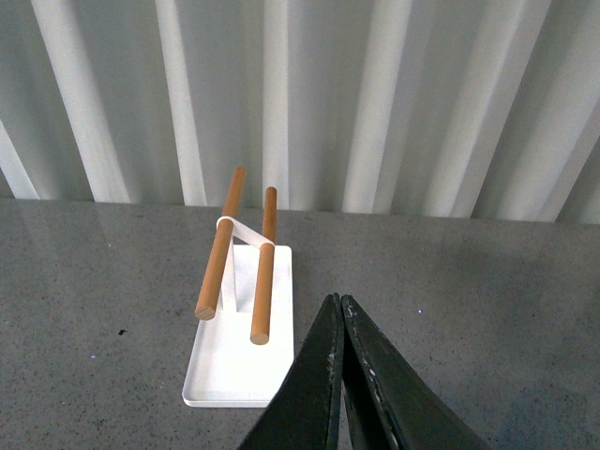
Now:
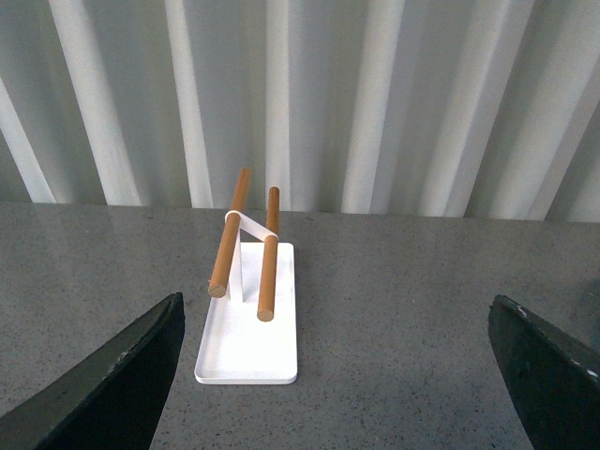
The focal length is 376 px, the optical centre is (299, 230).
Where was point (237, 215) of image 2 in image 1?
[230, 221]
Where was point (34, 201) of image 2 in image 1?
[16, 197]
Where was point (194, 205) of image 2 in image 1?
[186, 203]
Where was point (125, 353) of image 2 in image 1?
on the gripper
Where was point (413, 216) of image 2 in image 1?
[418, 216]
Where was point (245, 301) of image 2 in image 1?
[239, 311]
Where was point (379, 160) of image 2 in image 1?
[383, 158]
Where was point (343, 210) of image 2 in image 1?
[344, 209]
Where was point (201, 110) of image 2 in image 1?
[192, 102]
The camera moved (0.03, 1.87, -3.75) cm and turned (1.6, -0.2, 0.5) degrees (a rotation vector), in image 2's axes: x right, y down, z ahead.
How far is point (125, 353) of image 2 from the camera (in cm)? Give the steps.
Match in image 1: it moves with the camera, so can't triangulate
Depth ≈ 7.3 cm
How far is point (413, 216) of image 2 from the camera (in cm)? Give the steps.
Match in image 1: (418, 216)
Lens distortion: small
Without the rotation = (418, 216) rotated by (-1.6, 0.2, -0.5) degrees = (419, 225)
Disparity in y = 225 - 216 = 9 px, too small to triangulate
Depth ≈ 72.7 cm
